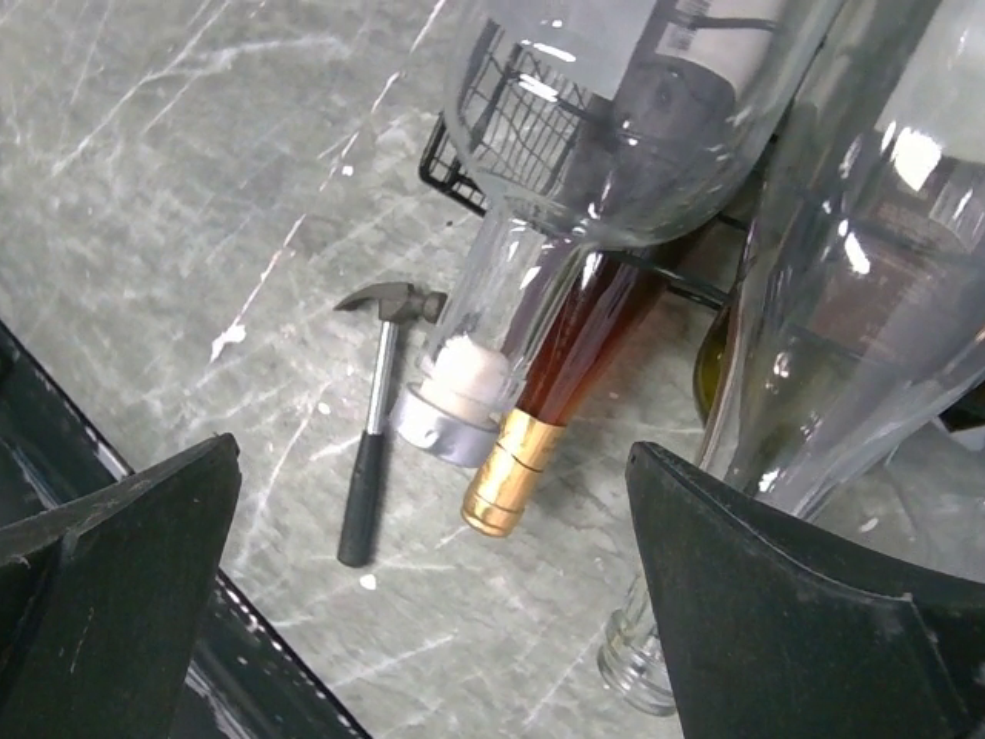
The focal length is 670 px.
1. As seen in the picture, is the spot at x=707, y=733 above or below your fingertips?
Below.
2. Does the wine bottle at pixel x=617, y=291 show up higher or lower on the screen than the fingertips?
Higher.
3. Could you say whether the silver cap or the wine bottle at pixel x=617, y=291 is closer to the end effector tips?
The silver cap.
